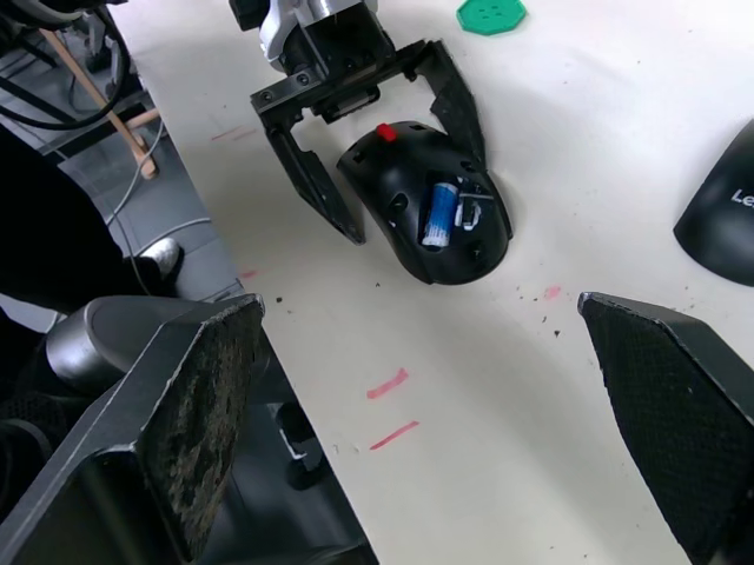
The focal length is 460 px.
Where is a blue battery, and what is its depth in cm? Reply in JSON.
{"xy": [438, 226], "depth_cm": 21.2}
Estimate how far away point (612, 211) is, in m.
0.226
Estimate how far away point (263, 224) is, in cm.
25.7
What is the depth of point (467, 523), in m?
0.166
